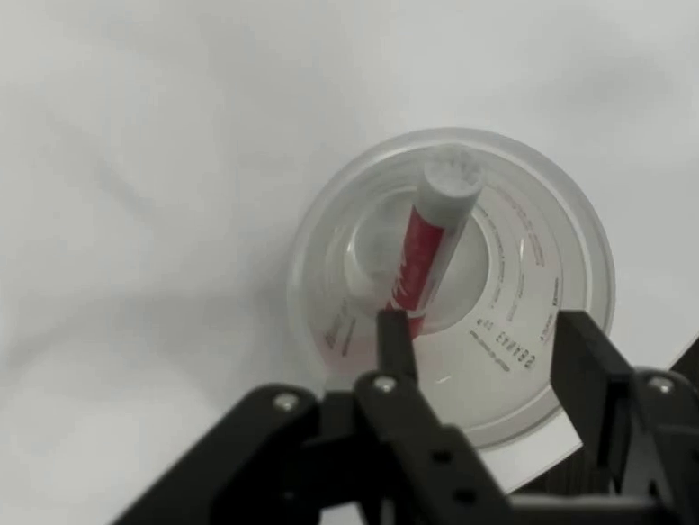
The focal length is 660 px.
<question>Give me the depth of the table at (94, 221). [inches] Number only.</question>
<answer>11.6</answer>
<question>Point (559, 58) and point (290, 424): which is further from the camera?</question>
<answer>point (559, 58)</answer>
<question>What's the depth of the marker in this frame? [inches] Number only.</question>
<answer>8.3</answer>
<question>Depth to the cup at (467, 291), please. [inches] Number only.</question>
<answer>11.3</answer>
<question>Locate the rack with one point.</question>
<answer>not in the image</answer>
